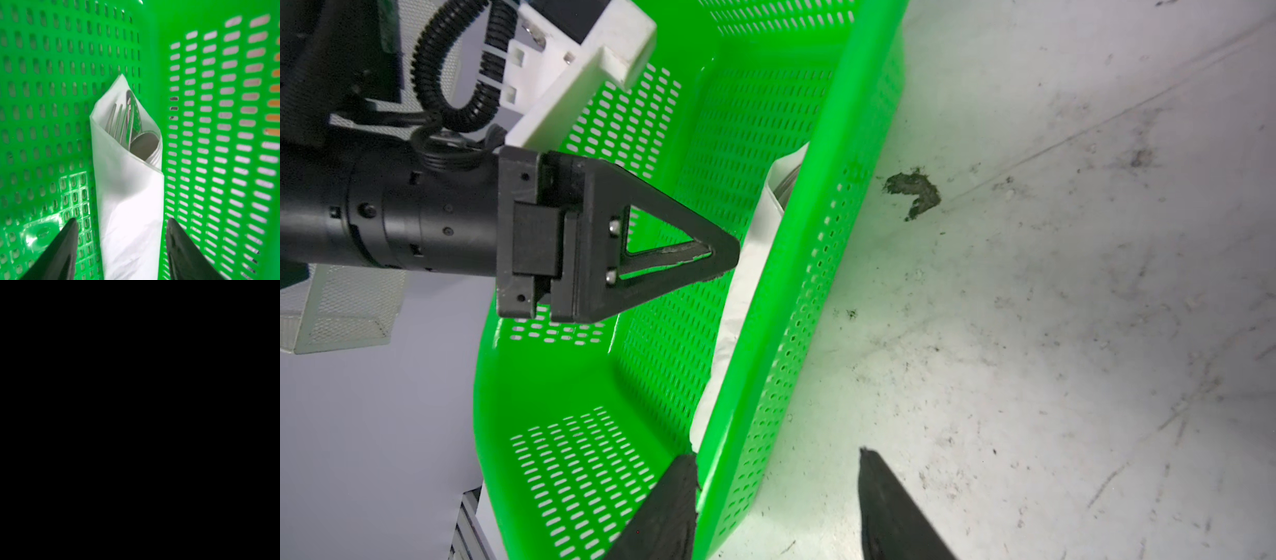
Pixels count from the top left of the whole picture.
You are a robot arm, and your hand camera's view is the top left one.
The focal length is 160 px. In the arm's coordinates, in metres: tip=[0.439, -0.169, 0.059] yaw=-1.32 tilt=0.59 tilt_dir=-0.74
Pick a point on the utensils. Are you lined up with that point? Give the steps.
Utensils: pixel (129, 126)
Spot straight below the gripper: (108, 211)
Offset right in the image ≈ 0.020 m
Offset up in the image ≈ 0.055 m
Image right, in the arm's axes = (cos(yaw), sin(yaw)) = (cos(-1.32), sin(-1.32)) = (0.248, -0.969)
Image up, in the arm's axes = (-sin(yaw), cos(yaw)) = (0.969, 0.248)
Move = offset right × image right + offset up × image up = 0.020 × (0.248, -0.969) + 0.055 × (0.969, 0.248) = (0.058, -0.006) m
New position = tip + move = (0.439, -0.169) + (0.058, -0.006) = (0.497, -0.175) m
Length of the move = √(0.058² + (-0.006)²) = 0.058 m
Lined up (within 0.02 m)? 0.058 ≥ 0.02, so no
